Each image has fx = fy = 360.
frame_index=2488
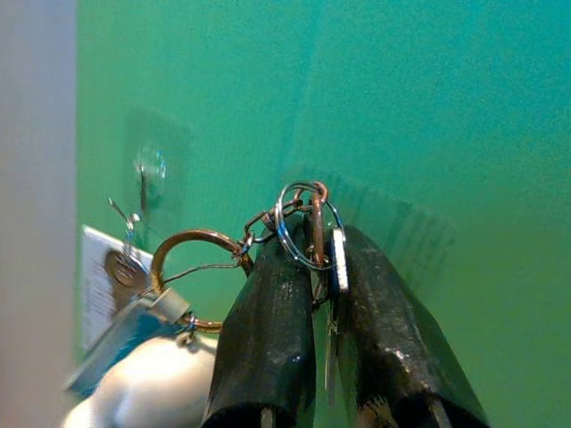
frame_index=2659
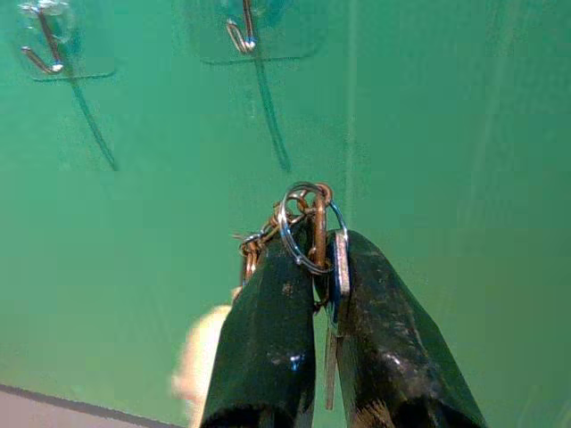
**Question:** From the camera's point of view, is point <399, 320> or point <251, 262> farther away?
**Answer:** point <251, 262>

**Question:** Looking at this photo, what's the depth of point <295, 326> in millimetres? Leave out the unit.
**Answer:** 64

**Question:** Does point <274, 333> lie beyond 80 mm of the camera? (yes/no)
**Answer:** no

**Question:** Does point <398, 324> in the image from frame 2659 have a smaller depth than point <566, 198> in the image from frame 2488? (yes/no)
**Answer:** yes

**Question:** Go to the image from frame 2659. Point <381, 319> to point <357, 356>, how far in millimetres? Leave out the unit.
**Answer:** 8

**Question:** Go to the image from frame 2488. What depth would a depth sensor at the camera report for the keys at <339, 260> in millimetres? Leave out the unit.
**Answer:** 78

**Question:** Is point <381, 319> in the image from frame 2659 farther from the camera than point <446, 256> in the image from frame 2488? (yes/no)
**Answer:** no

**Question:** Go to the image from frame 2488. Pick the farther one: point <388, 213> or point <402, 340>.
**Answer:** point <388, 213>

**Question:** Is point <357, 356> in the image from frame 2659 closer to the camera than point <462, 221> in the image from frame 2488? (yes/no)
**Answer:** yes

